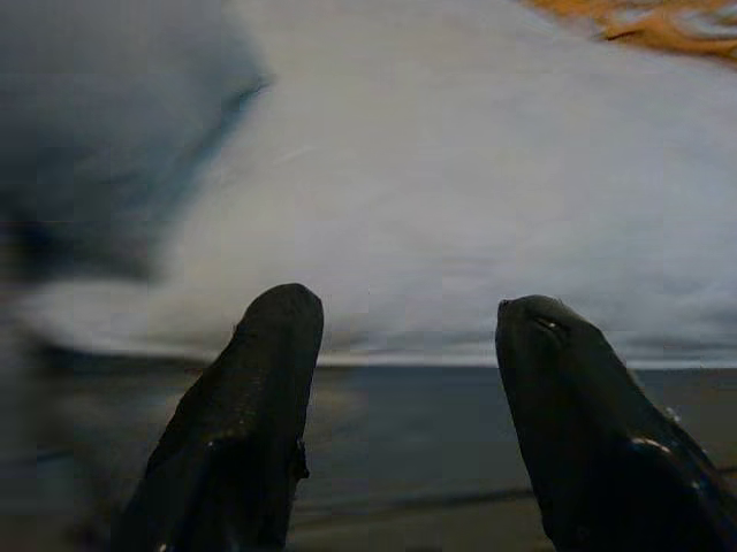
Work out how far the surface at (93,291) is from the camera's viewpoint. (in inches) 15.0
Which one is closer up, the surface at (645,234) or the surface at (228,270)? surface at (228,270)
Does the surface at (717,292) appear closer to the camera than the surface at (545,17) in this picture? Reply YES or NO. YES
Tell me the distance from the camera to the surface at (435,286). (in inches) 16.9
